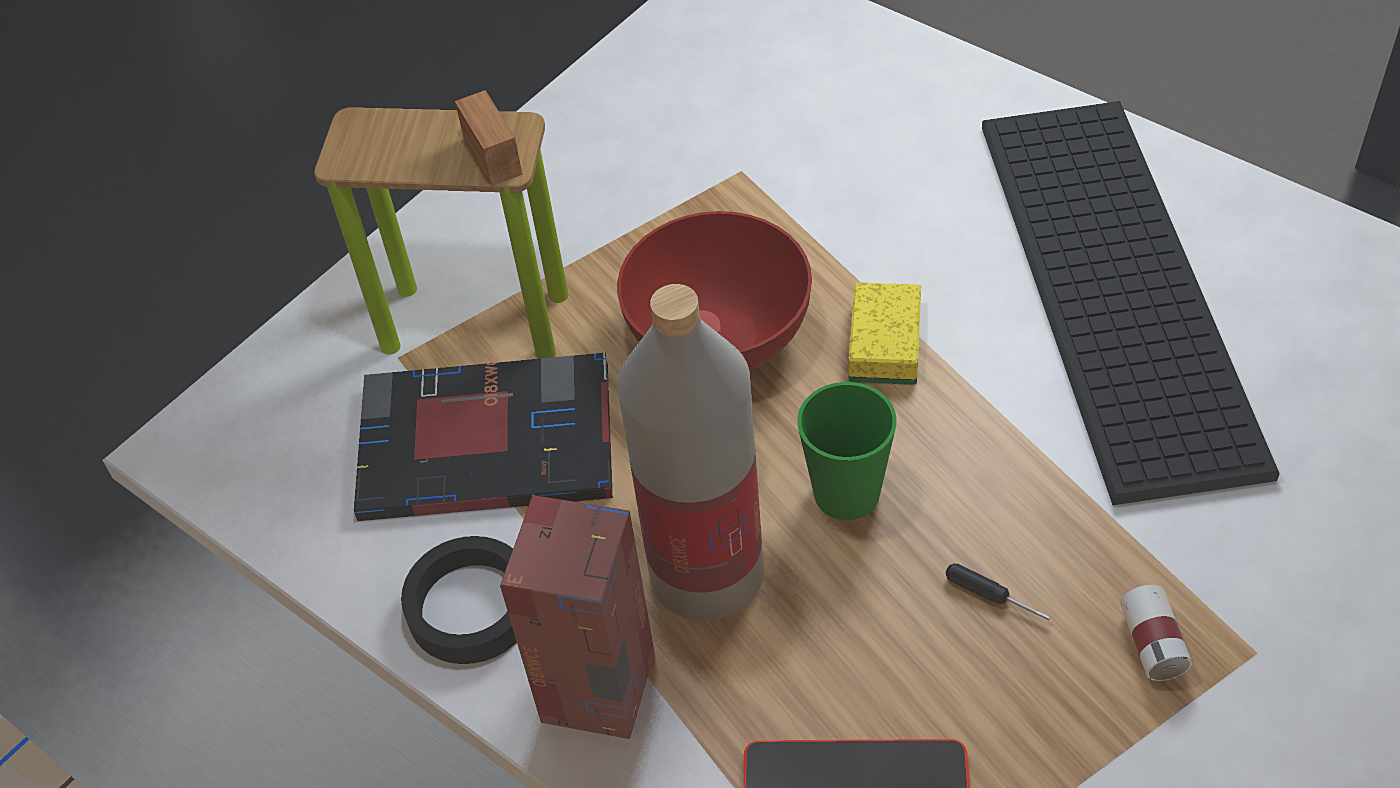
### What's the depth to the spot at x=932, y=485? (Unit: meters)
1.34

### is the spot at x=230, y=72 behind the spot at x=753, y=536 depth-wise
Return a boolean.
true

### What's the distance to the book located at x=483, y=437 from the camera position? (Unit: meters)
1.39

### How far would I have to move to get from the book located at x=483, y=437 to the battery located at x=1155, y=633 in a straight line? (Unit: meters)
0.55

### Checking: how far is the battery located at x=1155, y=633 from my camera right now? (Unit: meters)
1.21

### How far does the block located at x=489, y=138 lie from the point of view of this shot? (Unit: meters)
1.27

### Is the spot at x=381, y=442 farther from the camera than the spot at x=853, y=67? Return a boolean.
false

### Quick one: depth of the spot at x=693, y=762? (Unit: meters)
1.21

